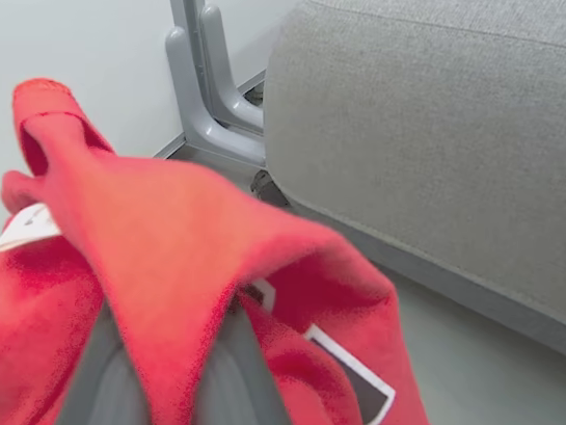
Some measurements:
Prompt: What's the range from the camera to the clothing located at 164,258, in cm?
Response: About 7.7 cm

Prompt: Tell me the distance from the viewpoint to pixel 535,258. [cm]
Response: About 44.0 cm

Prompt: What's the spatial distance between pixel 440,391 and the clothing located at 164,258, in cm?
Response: About 53.2 cm

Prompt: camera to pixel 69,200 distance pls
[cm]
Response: About 8.8 cm

